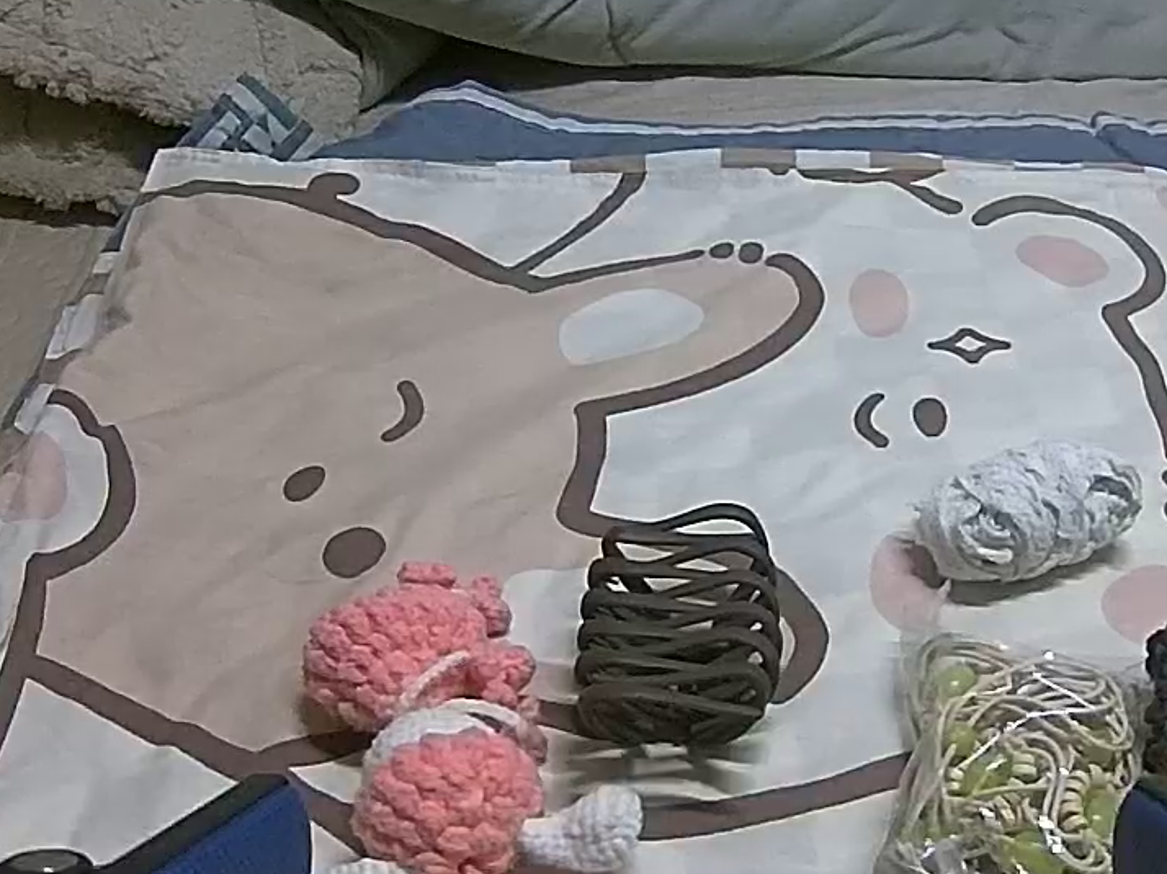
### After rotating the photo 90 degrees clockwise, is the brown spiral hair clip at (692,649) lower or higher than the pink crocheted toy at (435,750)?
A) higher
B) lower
B

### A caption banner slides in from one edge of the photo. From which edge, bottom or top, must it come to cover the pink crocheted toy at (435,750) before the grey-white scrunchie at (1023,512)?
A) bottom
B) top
A

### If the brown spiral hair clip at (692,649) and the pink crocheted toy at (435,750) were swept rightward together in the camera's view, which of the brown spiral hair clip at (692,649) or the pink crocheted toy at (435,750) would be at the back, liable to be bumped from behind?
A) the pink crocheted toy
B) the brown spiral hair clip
A

